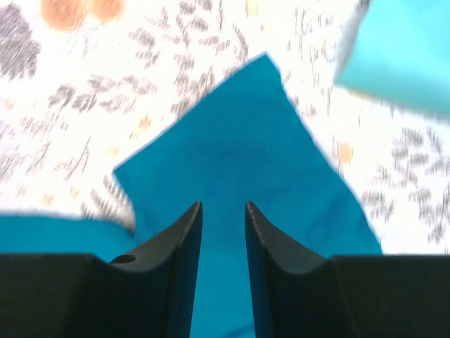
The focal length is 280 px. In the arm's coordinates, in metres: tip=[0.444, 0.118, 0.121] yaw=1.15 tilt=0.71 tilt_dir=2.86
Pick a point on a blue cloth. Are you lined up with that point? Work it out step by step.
Blue cloth: at (399, 61)
Spot straight below the gripper: (237, 175)
Offset right in the image: about 0.112 m
Offset up in the image: about 0.086 m
Image right, in the arm's axes = (cos(yaw), sin(yaw)) = (cos(1.15), sin(1.15)) = (0.408, 0.913)
Image up, in the arm's axes = (-sin(yaw), cos(yaw)) = (-0.913, 0.408)
Move = offset right * image right + offset up * image up = 0.112 * (0.408, 0.913) + 0.086 * (-0.913, 0.408) = (-0.033, 0.137) m
Goal = tip + move = (0.444, 0.118) + (-0.033, 0.137) = (0.411, 0.255) m
Length of the move = sqrt((-0.033)^2 + 0.137^2) = 0.141 m
Lined up (within 0.02 m)? 0.141 >= 0.02, so no
